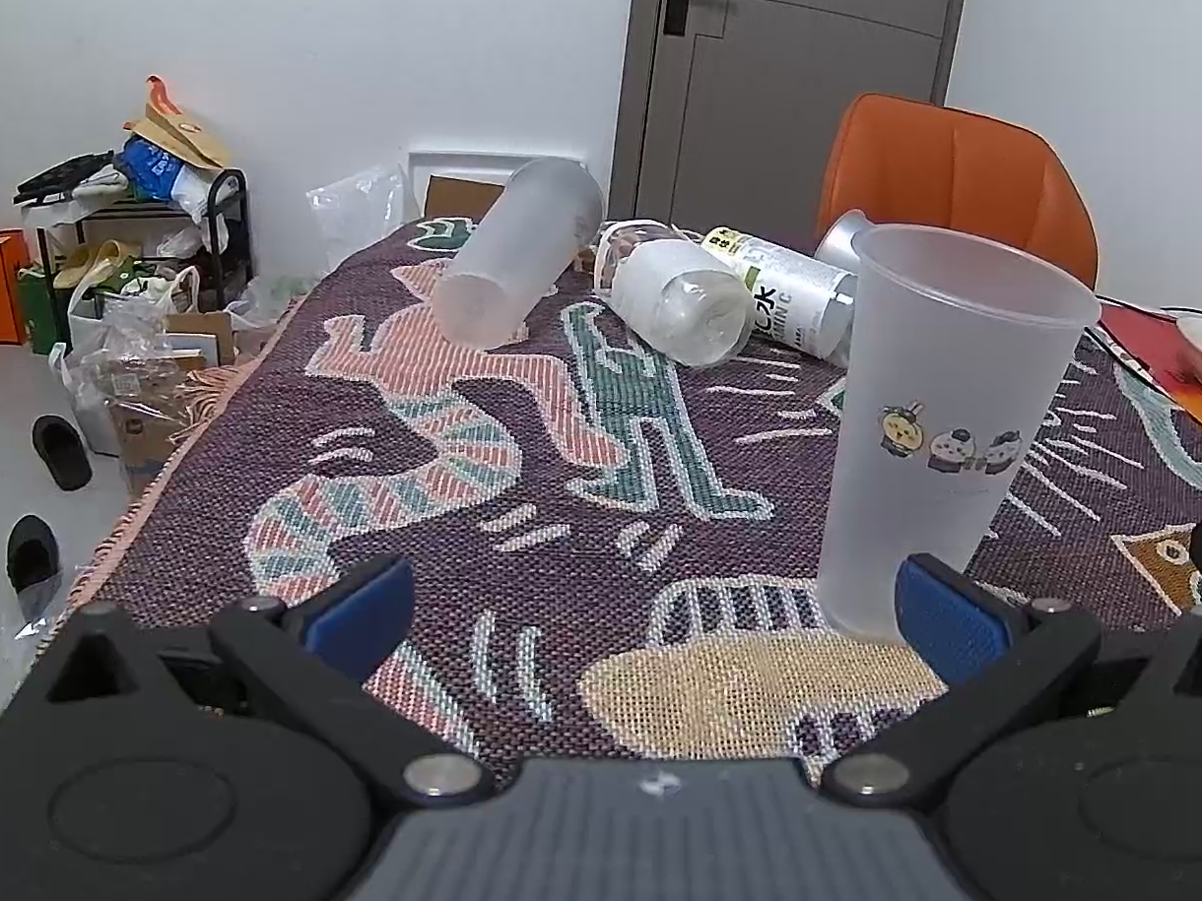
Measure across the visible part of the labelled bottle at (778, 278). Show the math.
True size: about 5.8 cm
Opposite edges: (759, 332), (789, 249)
Apparent size = sqrt((789 - 759)^2 + (332 - 249)^2) = 88 px
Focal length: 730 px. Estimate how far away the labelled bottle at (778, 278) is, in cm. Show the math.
Distance = focal length * true size / apparent size = 730 * 5.8 / 88 = 48.1 cm
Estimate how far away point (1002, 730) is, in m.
0.065
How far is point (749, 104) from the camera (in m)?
1.735
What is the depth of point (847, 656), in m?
0.256
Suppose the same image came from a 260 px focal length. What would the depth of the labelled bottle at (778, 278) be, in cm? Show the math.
Distance = focal length * true size / apparent size = 260 * 5.8 / 88 = 17.1 cm
